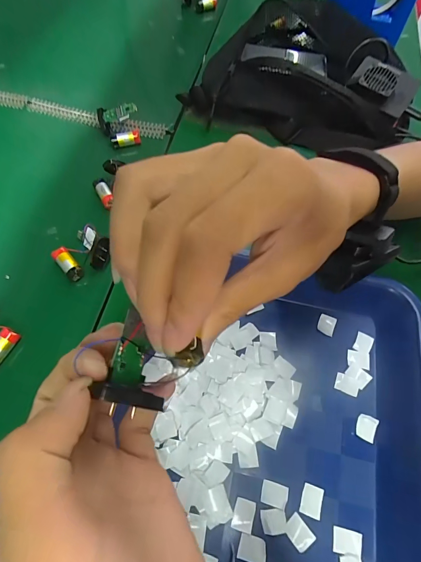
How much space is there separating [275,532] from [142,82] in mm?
1009

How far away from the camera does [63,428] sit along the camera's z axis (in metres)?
0.100

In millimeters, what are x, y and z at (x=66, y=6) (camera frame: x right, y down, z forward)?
(-277, -527, 610)

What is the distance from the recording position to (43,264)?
32.4cm

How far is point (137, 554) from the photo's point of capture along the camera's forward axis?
11.7cm

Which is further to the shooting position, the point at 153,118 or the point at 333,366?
the point at 153,118

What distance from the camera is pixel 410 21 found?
513 mm

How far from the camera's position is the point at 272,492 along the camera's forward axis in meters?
0.241

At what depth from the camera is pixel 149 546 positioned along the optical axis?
0.122 m

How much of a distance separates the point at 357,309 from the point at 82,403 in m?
0.270

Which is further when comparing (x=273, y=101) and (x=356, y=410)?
(x=273, y=101)

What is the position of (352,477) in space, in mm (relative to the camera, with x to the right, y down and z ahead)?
(111, 154, 249)

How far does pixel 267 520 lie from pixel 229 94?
0.448 meters

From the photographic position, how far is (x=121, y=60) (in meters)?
0.791

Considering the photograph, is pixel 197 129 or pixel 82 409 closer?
pixel 82 409

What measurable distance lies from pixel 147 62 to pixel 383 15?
57.8cm

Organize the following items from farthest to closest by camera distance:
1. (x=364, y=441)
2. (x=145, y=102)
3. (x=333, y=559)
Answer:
(x=145, y=102)
(x=364, y=441)
(x=333, y=559)

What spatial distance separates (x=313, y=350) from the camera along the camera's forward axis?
293 millimetres

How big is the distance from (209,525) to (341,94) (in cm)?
45.4

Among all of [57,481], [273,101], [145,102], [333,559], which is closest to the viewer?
[57,481]

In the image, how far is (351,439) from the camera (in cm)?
26.1

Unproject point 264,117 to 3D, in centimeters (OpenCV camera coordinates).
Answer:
(7.1, -21.5, 41.7)

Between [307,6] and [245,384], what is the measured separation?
454 mm
